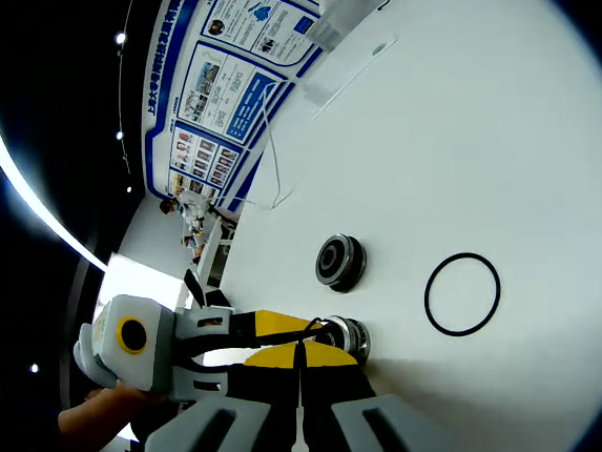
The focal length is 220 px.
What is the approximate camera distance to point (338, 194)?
23.8 cm

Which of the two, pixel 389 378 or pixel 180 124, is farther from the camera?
pixel 180 124

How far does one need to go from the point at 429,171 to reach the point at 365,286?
0.10 metres

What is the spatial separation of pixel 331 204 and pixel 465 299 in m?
0.18

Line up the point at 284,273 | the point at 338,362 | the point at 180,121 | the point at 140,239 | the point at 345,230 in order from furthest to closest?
1. the point at 140,239
2. the point at 180,121
3. the point at 284,273
4. the point at 345,230
5. the point at 338,362

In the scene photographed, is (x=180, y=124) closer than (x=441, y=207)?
No

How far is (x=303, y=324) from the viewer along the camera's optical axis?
0.449ft

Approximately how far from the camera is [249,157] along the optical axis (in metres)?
2.93

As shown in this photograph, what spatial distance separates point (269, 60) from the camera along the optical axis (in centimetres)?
171.2

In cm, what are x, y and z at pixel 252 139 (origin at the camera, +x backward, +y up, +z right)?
(-265.0, 111.4, -61.3)

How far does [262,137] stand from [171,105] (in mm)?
1296

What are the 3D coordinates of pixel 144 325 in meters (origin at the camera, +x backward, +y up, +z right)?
(-0.113, -0.066, -0.108)

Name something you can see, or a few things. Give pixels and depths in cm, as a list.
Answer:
- metal wheel [349,336]: 11.9 cm

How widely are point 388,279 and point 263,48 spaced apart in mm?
2299

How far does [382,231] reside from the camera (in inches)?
6.22

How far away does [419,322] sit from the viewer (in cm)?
10.1

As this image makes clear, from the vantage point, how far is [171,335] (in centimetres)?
13.7

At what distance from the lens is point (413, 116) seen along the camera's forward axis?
171mm
